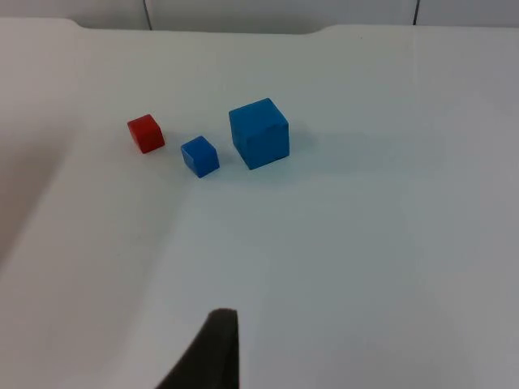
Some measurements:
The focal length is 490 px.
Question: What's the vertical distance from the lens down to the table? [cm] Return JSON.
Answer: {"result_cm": 38.6}

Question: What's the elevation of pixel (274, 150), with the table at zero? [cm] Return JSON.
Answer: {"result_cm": 1.5}

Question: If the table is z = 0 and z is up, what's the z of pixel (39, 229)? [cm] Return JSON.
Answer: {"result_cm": 0.0}

